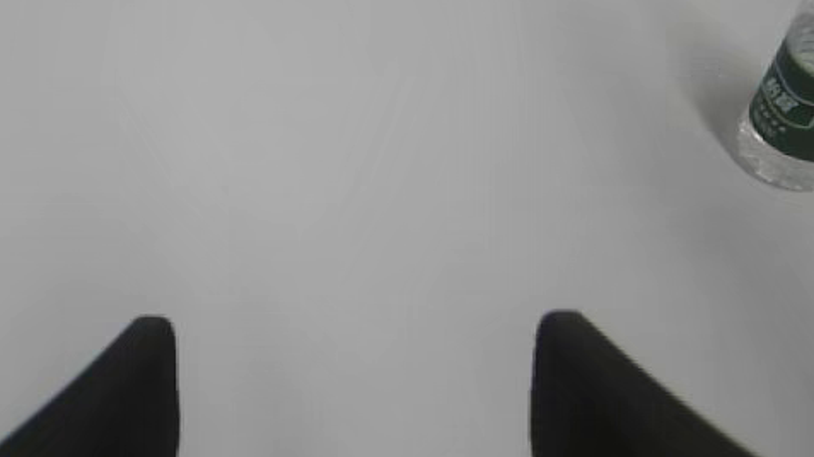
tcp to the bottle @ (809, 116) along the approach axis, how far About 303 millimeters
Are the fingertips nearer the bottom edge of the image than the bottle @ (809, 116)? Yes
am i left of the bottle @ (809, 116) Yes
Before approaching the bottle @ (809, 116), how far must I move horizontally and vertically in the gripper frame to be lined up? Right by 233 millimeters and down by 71 millimeters
